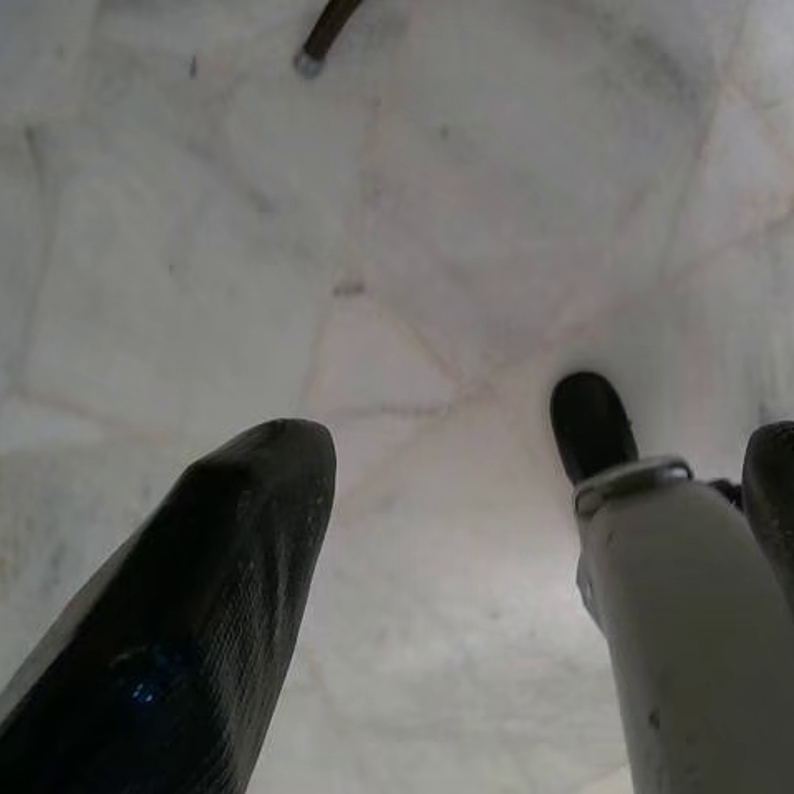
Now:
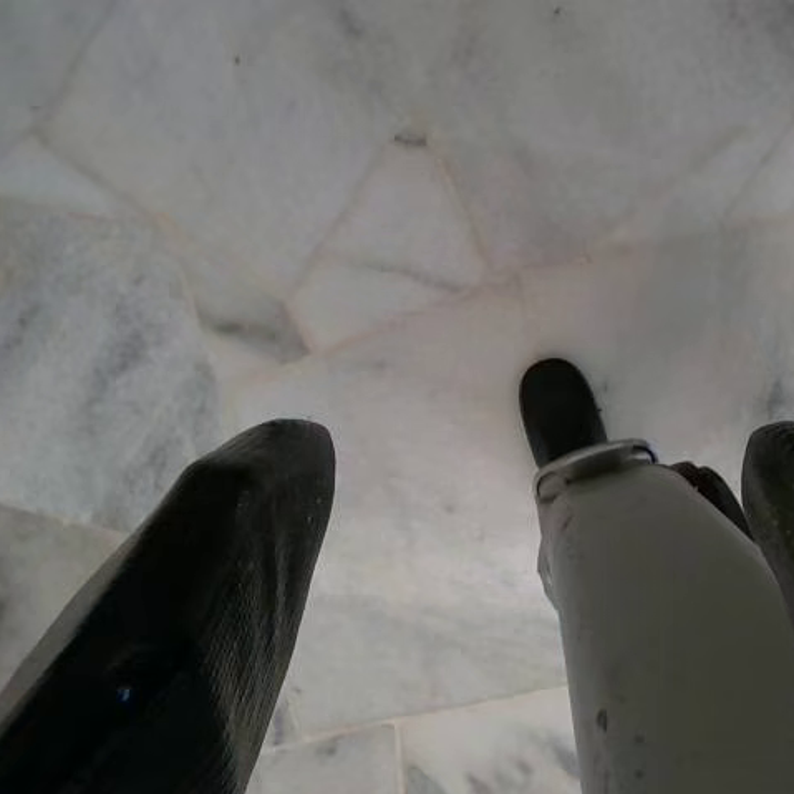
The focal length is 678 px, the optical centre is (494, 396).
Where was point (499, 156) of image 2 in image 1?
[435, 279]
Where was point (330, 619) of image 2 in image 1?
[416, 750]
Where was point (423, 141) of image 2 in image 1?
[361, 287]
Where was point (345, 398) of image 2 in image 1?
[365, 543]
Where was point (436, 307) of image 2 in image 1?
[422, 434]
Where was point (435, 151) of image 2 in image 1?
[374, 292]
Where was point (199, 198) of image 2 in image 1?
[176, 401]
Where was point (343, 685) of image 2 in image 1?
out of view
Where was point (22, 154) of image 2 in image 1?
[8, 411]
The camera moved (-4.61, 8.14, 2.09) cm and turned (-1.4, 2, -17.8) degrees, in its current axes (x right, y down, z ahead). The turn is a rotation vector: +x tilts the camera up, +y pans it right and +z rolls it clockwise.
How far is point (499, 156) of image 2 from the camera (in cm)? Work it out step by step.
Match in image 1: (435, 279)
Lens distortion: small
Without the rotation = (435, 279) rotated by (1.4, -2, 17.8) degrees = (453, 246)
Disparity in y = 246 - 156 = 90 px
Pixels from centre = 246 - 396 = -150 px
Depth = (focal length · move down - pixels from centre · move ahead) / disparity = (678 · 8.14 - (-150) · 2.09) / 90 = (5518.92 - (-313.5)) / 90 = 5832.42 / 90 = 64.8 cm
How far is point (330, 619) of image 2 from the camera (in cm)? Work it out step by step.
Match in image 1: (416, 750)
Lens distortion: small
Without the rotation = (416, 750) rotated by (1.4, -2, 17.8) degrees = (292, 688)
Disparity in y = 688 - 619 = 69 px
Pixels from centre = 688 - 396 = 292 px
Depth = (focal length · move down - pixels from centre · move ahead) / disparity = (678 · 8.14 - 292 · 2.09) / 69 = (5518.92 - 610.28) / 69 = 4908.64 / 69 = 71.1 cm
